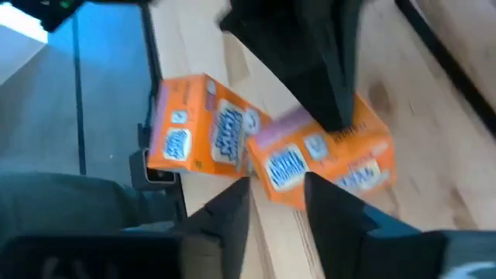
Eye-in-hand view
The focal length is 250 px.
am i left of the box at (x=325, y=167)
Write 1 for yes and 0 for no. -> 1
How far forward, along the gripper's axis, is the box at (x=325, y=167) from the tips of the jaws? I need it in inches. -> 0.5 inches
